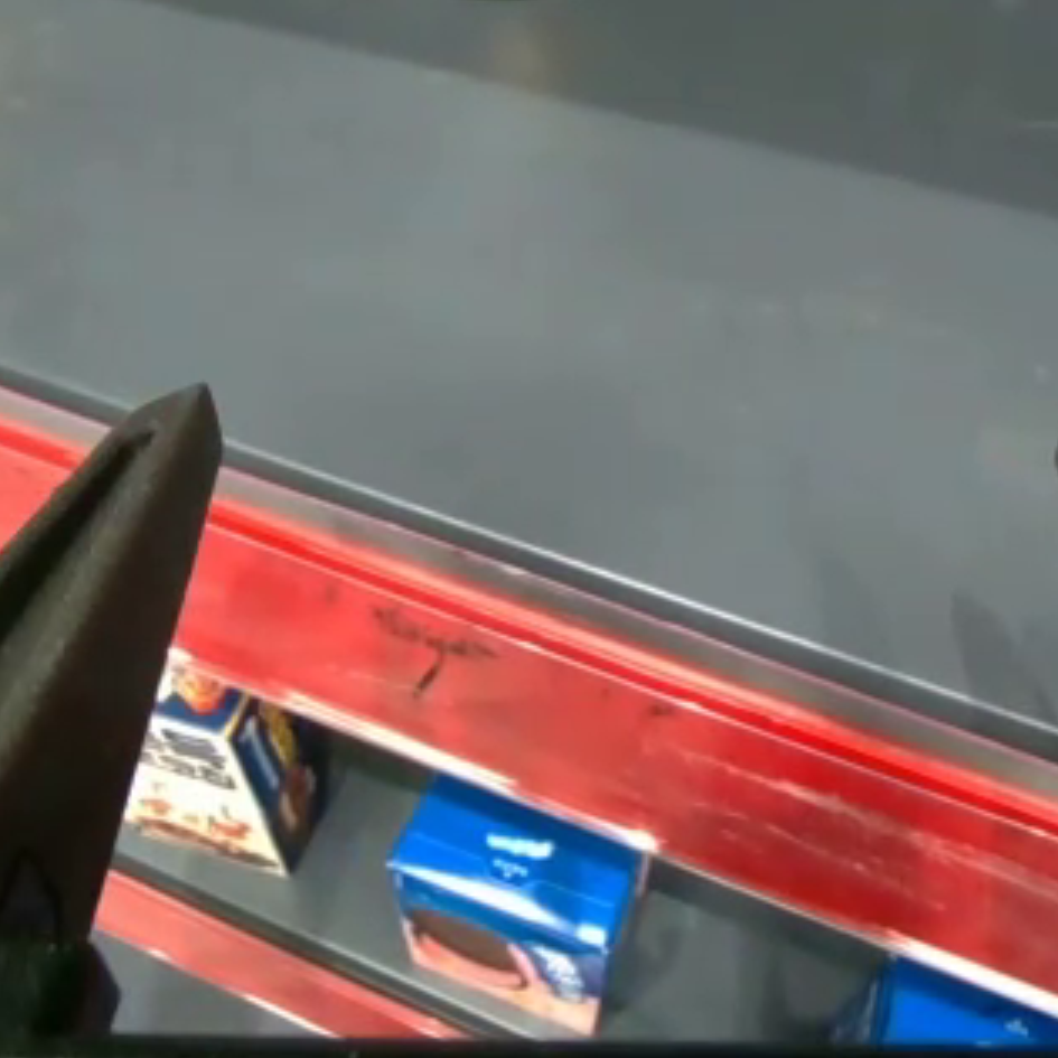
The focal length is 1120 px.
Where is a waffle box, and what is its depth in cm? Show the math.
Position in the image: (518, 885)
Edges: (395, 857), (616, 945)
Apparent size = sqrt((616 - 395)**2 + (945 - 857)**2) = 238 px
Physical size ~ 9.0 cm
Distance = focal length * physical size / apparent size = 1120 * 9.0 / 238 = 42.4 cm
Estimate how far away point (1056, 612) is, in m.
0.183
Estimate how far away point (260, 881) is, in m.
0.533
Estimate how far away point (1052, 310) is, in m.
0.231
